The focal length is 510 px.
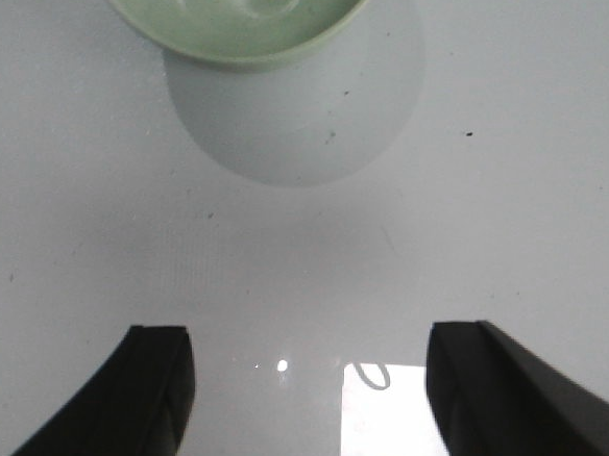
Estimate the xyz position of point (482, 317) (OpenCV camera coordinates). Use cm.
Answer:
(9.0, 4.5, 26.4)

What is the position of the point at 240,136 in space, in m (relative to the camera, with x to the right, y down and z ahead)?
(-0.034, -0.048, 0.271)

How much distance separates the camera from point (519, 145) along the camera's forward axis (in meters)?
0.272

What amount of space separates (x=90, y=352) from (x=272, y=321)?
94 mm

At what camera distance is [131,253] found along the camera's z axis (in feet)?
0.876

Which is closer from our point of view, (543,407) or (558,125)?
(543,407)

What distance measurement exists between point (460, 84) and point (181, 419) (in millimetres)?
233

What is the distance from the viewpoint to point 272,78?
0.900ft

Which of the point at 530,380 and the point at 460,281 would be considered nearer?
the point at 530,380

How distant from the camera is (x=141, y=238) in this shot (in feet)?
0.877

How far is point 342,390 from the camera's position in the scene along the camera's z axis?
0.858 ft

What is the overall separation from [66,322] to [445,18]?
255 millimetres

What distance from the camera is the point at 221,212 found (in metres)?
0.269

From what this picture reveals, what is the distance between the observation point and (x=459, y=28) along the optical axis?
0.277m

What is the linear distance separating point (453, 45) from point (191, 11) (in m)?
0.140

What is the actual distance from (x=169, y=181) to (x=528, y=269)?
191 mm

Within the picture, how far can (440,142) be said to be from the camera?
27.2 cm

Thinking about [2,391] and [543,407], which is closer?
[543,407]

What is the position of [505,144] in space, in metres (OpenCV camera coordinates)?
(0.105, -0.044, 0.272)

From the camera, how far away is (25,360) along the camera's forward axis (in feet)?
0.863

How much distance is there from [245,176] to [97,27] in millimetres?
113
